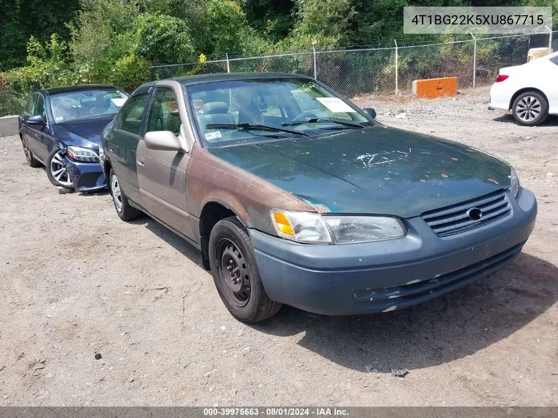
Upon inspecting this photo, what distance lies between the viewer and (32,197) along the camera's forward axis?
302 inches

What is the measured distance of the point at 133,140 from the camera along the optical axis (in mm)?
4961

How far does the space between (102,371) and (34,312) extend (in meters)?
1.22

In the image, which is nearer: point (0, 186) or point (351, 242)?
point (351, 242)

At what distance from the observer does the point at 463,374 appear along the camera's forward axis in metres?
2.85

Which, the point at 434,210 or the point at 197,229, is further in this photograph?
the point at 197,229

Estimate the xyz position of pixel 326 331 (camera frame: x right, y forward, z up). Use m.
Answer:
(0.33, 3.43, -0.84)

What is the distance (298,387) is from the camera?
288 centimetres

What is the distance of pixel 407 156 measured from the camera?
137 inches

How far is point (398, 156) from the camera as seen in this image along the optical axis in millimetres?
3488

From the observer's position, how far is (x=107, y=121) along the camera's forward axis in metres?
8.15

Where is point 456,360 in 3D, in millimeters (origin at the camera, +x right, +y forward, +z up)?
(1062, 2986, -904)

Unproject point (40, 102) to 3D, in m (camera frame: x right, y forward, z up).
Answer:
(-4.21, 8.82, 1.88)

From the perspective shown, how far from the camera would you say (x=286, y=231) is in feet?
9.50

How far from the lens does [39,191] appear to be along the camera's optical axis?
316 inches

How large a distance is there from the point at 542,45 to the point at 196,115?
67.7ft

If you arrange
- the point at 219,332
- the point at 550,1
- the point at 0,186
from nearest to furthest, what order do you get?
the point at 219,332
the point at 0,186
the point at 550,1

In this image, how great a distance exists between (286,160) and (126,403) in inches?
71.4

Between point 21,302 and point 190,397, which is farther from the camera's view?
point 21,302

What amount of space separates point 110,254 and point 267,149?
2.38 meters

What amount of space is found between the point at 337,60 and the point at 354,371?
16379 mm

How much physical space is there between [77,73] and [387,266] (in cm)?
1531

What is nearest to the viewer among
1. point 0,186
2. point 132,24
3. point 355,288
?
point 355,288
